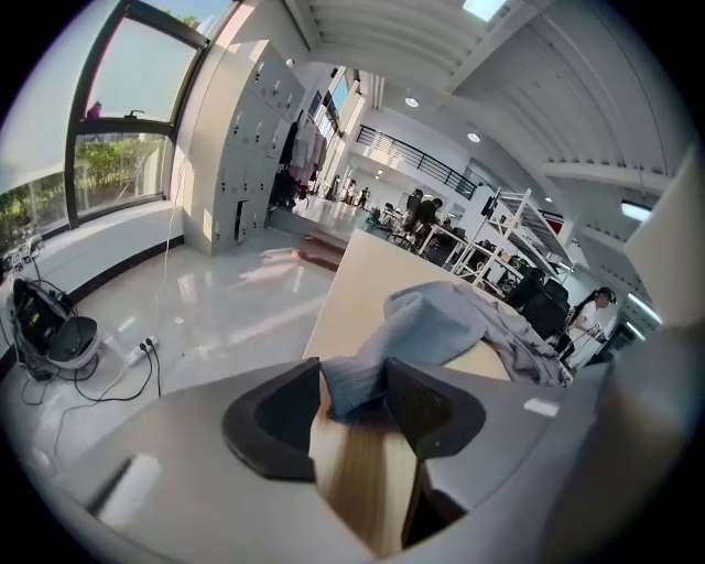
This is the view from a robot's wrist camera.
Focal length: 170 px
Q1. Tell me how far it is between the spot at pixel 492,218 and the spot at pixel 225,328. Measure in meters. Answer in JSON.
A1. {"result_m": 3.298}

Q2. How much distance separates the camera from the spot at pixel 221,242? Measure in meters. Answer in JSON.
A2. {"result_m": 1.325}

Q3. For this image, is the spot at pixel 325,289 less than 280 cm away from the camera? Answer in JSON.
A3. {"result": true}

